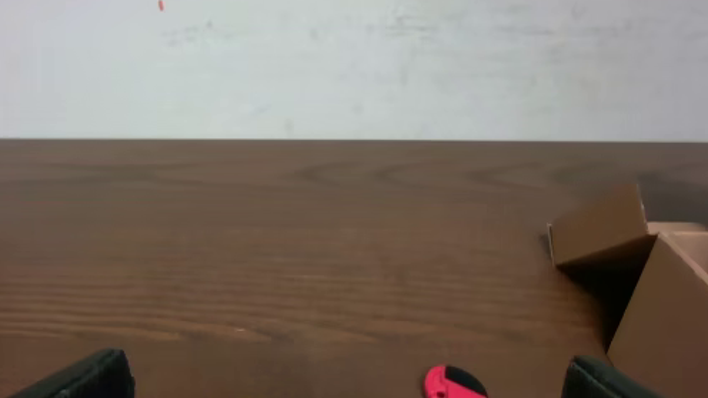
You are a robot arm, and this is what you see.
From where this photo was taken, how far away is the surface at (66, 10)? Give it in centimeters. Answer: I'd estimate 51.4 cm.
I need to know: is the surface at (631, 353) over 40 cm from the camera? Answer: Nope.
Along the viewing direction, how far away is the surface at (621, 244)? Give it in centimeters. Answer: Estimated at 29.2 cm.
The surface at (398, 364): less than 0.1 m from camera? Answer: Nope.
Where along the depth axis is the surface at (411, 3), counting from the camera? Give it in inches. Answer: 20.4 in or so.
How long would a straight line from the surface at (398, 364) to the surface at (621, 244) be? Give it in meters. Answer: ~0.160 m
